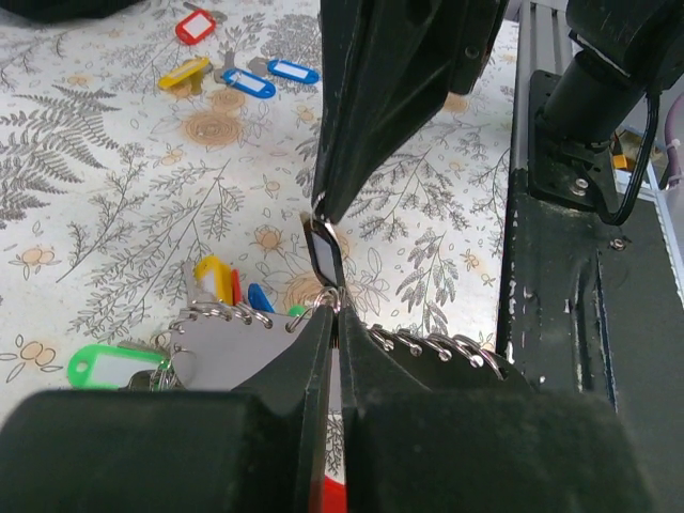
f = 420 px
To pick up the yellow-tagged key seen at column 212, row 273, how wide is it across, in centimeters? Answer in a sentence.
The yellow-tagged key seen at column 212, row 273 is roughly 1.8 centimeters across.

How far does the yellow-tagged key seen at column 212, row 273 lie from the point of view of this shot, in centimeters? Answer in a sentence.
From the lens, the yellow-tagged key seen at column 212, row 273 is about 23.1 centimeters away.

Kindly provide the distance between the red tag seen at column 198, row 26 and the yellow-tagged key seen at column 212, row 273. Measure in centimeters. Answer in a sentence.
The red tag seen at column 198, row 26 and the yellow-tagged key seen at column 212, row 273 are 28.6 centimeters apart.

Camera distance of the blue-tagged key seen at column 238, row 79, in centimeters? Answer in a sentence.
The range from the camera to the blue-tagged key seen at column 238, row 79 is 35.5 centimeters.

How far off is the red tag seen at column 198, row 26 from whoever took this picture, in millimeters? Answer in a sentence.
Seen from the camera, the red tag seen at column 198, row 26 lies at a depth of 389 millimeters.

